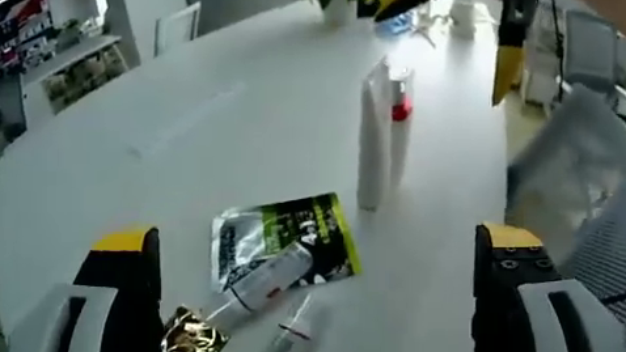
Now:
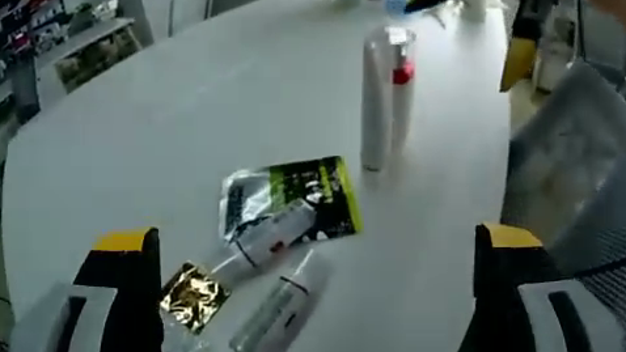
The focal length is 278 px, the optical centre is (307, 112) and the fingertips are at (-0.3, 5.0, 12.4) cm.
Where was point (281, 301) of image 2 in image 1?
[281, 349]
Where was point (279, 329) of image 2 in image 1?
out of view
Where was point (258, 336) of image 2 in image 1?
out of view
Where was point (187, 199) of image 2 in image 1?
[178, 239]
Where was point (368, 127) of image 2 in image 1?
[365, 165]
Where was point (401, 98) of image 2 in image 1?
[399, 135]
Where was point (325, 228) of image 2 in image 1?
[322, 271]
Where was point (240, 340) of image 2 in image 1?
out of view
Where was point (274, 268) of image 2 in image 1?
[271, 313]
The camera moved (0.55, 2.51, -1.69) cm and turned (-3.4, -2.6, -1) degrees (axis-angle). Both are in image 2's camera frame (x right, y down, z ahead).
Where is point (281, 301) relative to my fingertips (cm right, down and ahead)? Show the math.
Same point in image 1: (281, 349)
Lens distortion: too large to triangulate
Depth ~ 19.1 cm
Right of the camera ~ -2.2 cm
Down from the camera ~ 15.7 cm
From the fingertips = (right, down, depth) - fingertips = (-2.2, 15.7, 19.1) - (-0.3, 5.0, 12.4) = (-1.9, 10.7, 6.7) cm
Between the fingers? no
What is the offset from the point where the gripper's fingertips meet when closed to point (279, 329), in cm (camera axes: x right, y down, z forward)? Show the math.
Same point in image 1: out of view, so can't triangulate
Depth ~ 17.7 cm
Right of the camera ~ -2.3 cm
Down from the camera ~ 18.0 cm
From the fingertips = (right, down, depth) - fingertips = (-2.3, 18.0, 17.7) - (-0.3, 5.0, 12.4) = (-2.0, 13.0, 5.3) cm
Between the fingers? no
